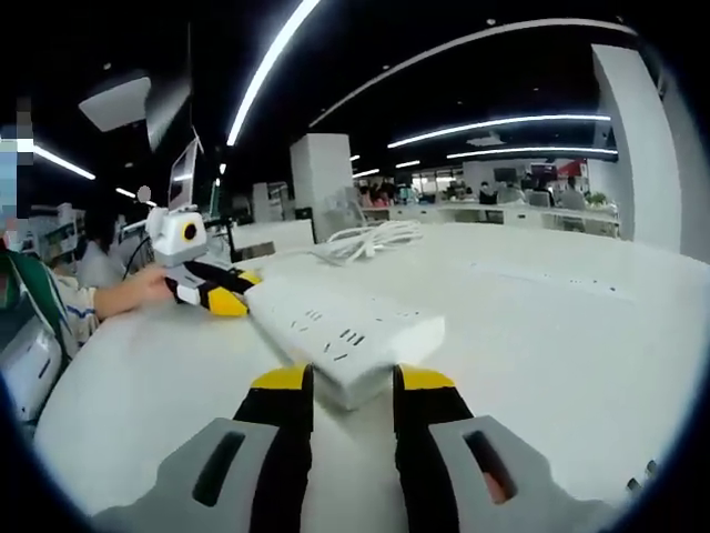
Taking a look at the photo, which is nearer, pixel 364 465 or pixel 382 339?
pixel 364 465

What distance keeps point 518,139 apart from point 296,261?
5366 mm

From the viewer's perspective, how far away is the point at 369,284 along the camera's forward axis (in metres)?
0.306

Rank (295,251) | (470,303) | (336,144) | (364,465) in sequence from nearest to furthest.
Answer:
(364,465) < (470,303) < (295,251) < (336,144)

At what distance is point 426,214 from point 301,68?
255.2cm

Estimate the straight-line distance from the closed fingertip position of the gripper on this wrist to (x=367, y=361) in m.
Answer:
0.006

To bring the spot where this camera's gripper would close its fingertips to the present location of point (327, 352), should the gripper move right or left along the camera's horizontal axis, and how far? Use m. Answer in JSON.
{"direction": "left", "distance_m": 0.027}

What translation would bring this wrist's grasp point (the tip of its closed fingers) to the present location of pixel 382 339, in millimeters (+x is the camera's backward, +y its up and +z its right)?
(-9, 11, 6)

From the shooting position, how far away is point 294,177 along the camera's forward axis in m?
4.852

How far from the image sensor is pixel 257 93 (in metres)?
2.419

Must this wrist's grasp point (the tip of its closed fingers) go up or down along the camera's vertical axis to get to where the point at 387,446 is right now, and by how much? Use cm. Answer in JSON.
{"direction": "down", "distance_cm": 3.0}

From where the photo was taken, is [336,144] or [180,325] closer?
[180,325]

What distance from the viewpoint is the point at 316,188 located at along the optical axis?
14.700ft

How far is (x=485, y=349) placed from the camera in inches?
5.58

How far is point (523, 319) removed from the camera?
16.5 cm

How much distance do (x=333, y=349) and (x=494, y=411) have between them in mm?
102

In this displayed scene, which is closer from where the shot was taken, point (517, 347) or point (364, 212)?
point (517, 347)

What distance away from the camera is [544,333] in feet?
0.448

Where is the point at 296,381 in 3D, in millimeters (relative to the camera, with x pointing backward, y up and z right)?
(-93, -51, -25)

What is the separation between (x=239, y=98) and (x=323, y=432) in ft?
12.829

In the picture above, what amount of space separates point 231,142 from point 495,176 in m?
5.639

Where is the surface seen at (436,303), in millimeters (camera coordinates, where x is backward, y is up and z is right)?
(-227, -38, 85)

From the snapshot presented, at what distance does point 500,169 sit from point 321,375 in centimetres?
556.5

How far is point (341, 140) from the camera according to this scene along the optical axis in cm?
454.5

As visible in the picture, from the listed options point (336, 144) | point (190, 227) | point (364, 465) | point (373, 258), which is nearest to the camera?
point (364, 465)

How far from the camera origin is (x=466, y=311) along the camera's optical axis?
0.659 ft

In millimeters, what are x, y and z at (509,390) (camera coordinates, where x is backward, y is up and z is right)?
(-99, -71, 90)
